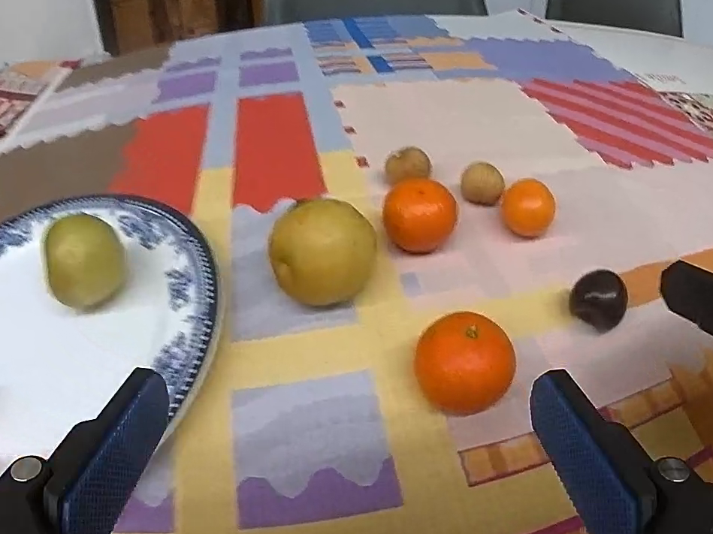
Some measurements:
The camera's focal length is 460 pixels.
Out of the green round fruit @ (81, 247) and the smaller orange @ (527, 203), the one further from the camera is the smaller orange.
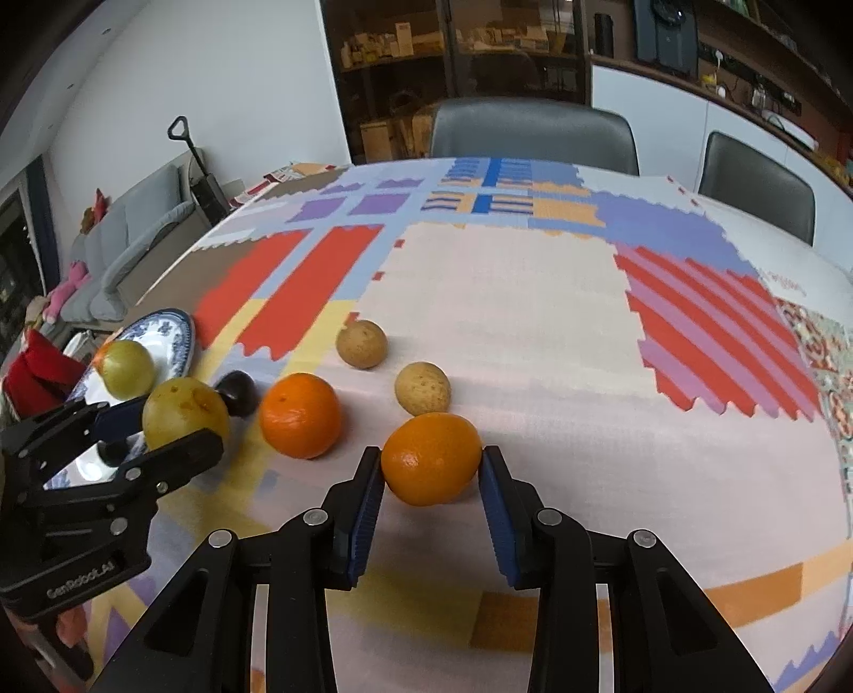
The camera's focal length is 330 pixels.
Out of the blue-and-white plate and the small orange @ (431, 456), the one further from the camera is the blue-and-white plate.
